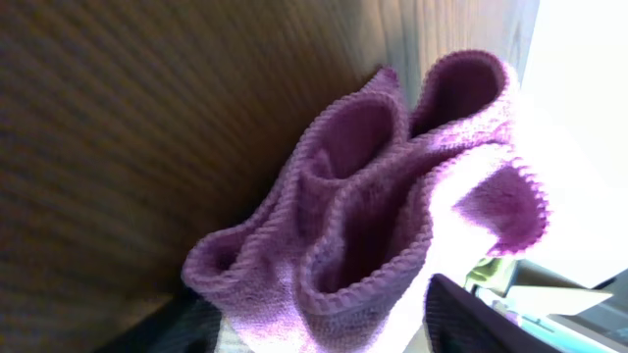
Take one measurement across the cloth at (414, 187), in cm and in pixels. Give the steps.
Real span ≈ 10.0 cm
Endpoints: (237, 332), (517, 105)
Apparent span = √((517 − 237)² + (332 − 105)²) = 360 px
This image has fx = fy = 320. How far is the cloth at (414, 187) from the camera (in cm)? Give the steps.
Distance = focal length × real span ÷ apparent span = 320 × 10.0 ÷ 360 = 8.9 cm
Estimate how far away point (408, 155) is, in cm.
8.6
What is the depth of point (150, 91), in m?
0.064
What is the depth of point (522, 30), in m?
0.347
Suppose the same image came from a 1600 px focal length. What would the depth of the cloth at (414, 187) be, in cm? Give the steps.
Distance = focal length × real span ÷ apparent span = 1600 × 10.0 ÷ 360 = 44.4 cm
